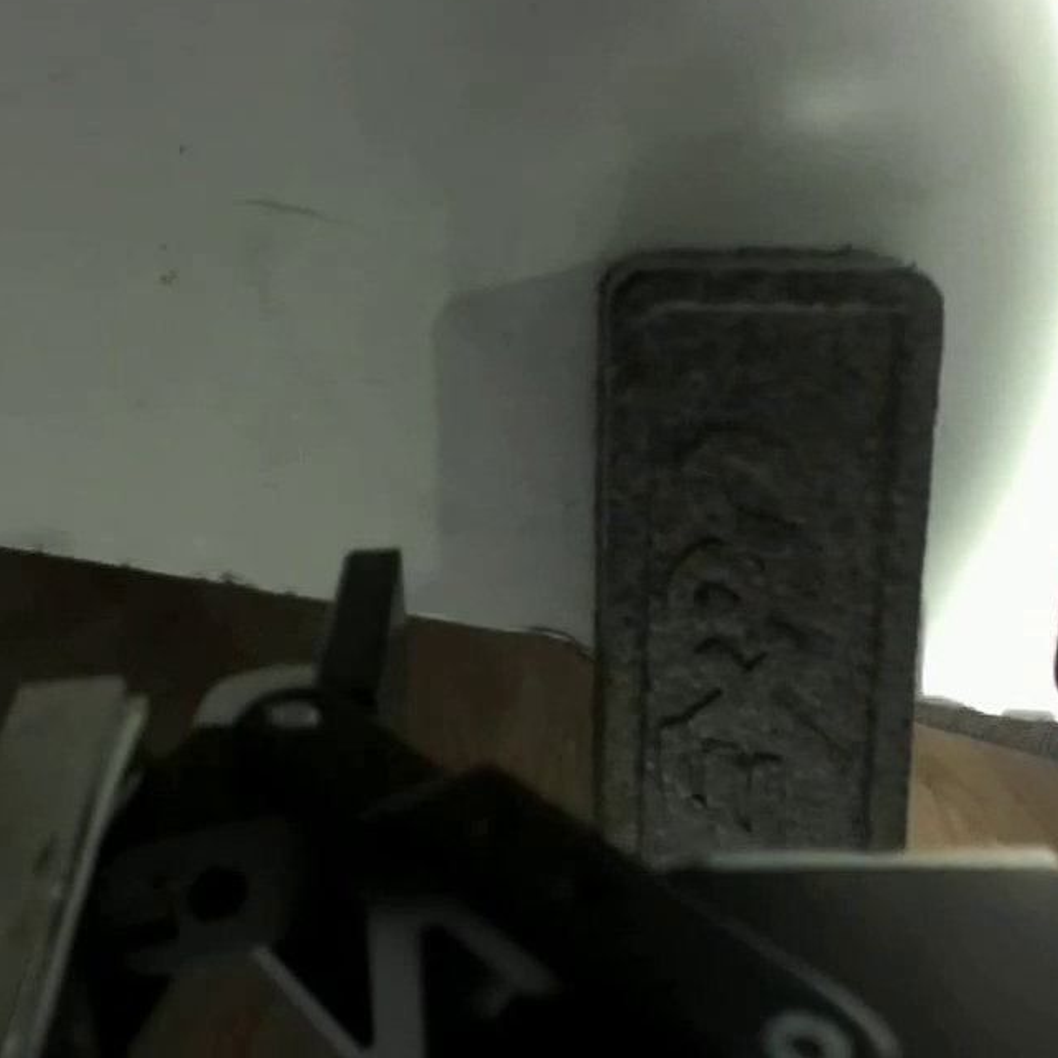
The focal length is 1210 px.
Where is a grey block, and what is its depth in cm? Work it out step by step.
Location: (767, 396)
Edge pixels: (598, 554), (921, 559)
Size in pixels = sqrt((921 - 598)^2 + (559 - 554)^2) = 323 px
Actual size: about 5.0 cm
Distance = focal length * actual size / size in pixels = 1210 * 5.0 / 323 = 18.7 cm
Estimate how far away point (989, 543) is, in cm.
21.7
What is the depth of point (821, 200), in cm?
21.0
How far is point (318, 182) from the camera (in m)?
0.22
